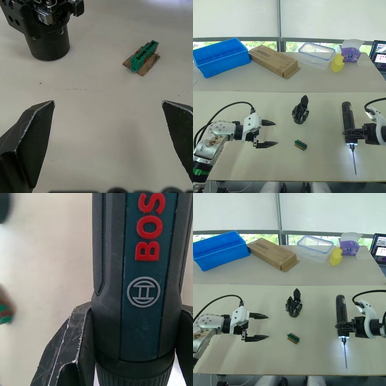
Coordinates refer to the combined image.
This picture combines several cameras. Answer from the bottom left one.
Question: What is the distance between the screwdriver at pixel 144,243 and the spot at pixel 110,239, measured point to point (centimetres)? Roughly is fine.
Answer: Just about 1 cm.

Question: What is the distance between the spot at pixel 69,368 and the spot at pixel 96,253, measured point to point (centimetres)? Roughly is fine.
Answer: Just about 4 cm.

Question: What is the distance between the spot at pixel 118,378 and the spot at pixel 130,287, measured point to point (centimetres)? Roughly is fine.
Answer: Just about 4 cm.

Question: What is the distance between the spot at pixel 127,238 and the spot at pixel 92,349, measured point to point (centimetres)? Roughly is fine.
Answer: Just about 5 cm.

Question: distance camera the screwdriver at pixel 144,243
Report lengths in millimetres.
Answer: The screwdriver at pixel 144,243 sits about 59 mm away.

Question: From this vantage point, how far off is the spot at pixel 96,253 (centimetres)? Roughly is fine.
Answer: Roughly 7 cm.

